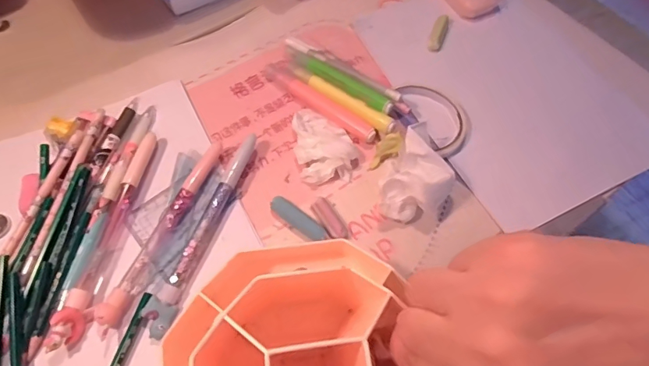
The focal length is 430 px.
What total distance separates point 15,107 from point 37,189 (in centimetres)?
11.0

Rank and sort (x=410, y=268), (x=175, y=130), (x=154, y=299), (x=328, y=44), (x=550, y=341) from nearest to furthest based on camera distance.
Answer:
(x=550, y=341) → (x=154, y=299) → (x=410, y=268) → (x=175, y=130) → (x=328, y=44)

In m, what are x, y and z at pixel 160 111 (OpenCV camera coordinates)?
(-0.162, -0.071, 0.425)

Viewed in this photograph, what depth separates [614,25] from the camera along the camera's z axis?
40.30 inches

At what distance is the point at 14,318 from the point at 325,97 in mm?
313

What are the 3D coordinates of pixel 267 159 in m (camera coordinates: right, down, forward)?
(-0.054, -0.022, 0.409)

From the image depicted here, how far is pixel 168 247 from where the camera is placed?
14.19 inches

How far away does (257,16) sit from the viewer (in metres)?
0.499

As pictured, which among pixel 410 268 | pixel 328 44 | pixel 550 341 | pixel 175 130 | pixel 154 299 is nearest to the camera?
pixel 550 341

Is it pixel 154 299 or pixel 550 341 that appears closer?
pixel 550 341

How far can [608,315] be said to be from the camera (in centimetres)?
14.3

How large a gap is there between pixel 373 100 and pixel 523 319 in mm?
302

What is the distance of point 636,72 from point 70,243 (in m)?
0.581

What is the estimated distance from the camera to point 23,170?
0.372m

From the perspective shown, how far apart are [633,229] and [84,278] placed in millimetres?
829

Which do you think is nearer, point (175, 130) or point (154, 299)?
point (154, 299)

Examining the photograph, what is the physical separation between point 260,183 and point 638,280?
0.980ft

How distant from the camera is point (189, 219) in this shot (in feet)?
1.228

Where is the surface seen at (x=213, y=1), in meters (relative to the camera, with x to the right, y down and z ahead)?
(-0.131, -0.213, 0.502)

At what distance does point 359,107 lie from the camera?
41.8 cm

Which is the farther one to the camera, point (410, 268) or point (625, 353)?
point (410, 268)

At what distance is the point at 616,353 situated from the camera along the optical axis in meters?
0.141

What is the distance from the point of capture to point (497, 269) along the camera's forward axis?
5.95 inches
